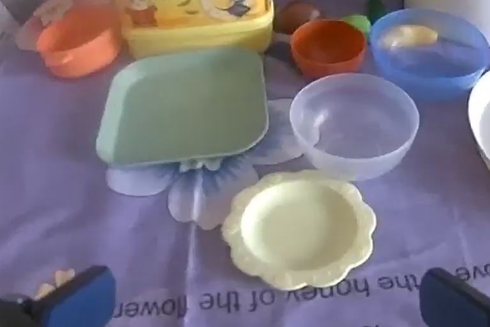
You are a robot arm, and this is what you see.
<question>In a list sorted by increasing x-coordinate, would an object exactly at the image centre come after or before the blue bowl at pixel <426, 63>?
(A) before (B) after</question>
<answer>(A) before</answer>
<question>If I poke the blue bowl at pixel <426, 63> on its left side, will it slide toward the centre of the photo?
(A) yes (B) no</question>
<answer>(B) no</answer>
